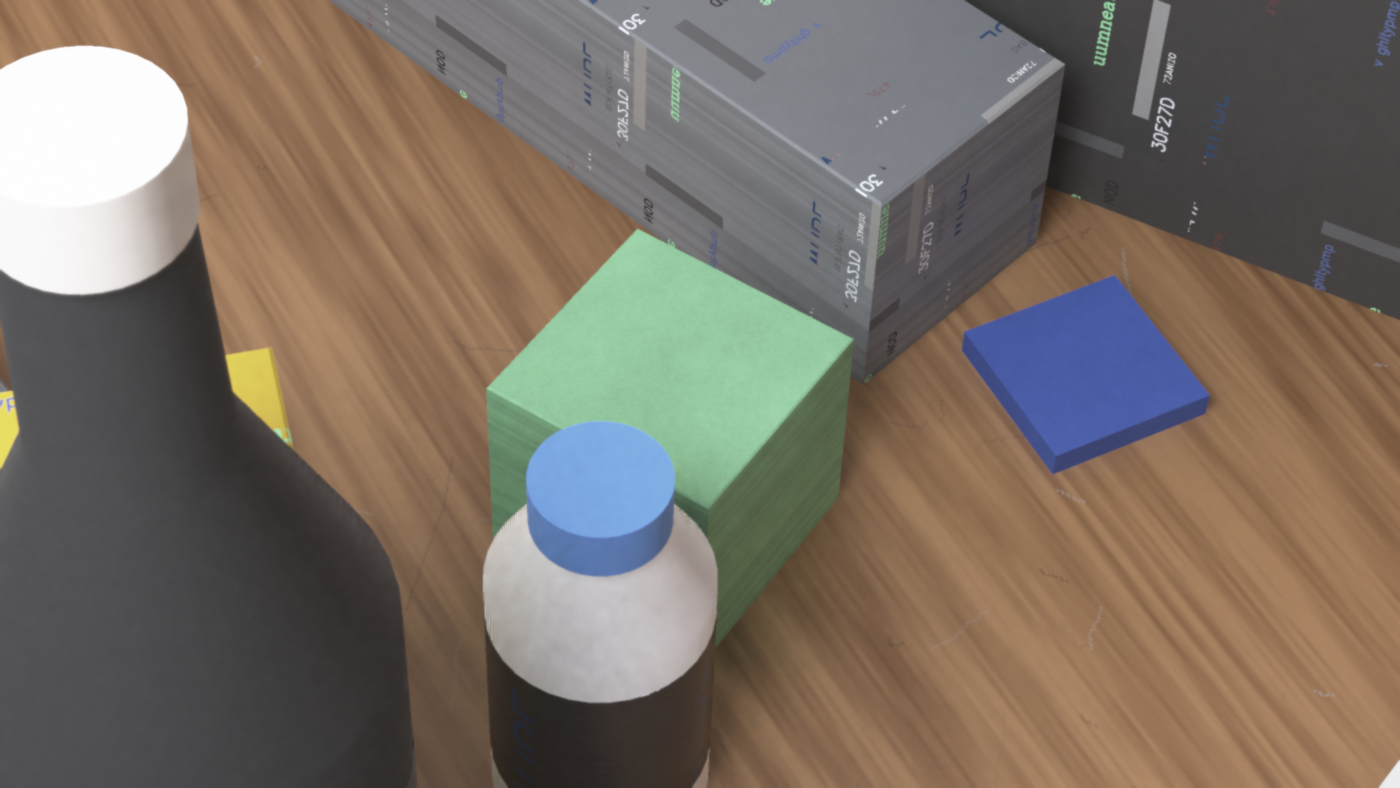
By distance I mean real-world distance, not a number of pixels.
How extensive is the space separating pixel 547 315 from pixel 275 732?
0.327 metres

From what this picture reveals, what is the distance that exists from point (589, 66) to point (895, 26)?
80mm

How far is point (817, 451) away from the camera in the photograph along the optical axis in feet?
2.350

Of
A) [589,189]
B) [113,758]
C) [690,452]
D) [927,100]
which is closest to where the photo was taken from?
[113,758]

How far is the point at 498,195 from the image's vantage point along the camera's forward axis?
2.661ft

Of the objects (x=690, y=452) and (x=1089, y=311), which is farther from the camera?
(x=1089, y=311)

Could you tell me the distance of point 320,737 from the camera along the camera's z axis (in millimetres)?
472

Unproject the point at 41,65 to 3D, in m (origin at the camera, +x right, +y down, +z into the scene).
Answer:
(-0.089, -0.044, 0.410)

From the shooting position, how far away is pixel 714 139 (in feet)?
2.479

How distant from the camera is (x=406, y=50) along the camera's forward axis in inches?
33.12

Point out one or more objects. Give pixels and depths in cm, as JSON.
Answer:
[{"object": "block", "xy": [696, 394], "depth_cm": 68.9}]

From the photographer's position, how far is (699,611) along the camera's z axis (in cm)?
63.0

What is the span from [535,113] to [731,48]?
0.256ft

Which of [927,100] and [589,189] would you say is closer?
[927,100]

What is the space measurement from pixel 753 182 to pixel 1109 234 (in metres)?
0.110

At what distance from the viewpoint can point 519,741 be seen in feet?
2.144

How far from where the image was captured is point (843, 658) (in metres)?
0.717

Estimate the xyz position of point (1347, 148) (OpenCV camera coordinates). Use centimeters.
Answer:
(16.2, -6.1, 75.7)
